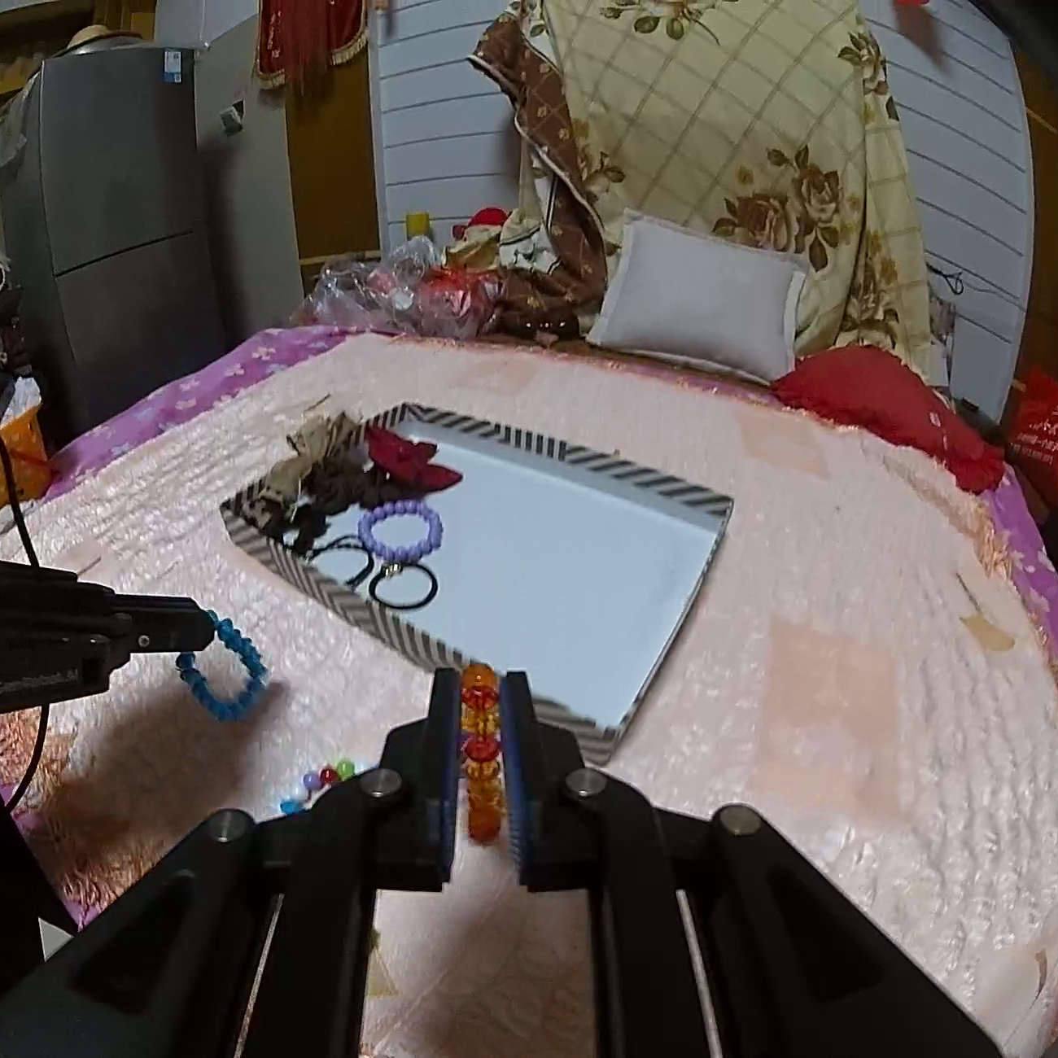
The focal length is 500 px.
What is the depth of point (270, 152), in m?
1.179
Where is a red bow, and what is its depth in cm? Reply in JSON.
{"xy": [401, 456], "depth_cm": 42.5}
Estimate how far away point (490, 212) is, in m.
1.025
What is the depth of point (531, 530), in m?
0.369
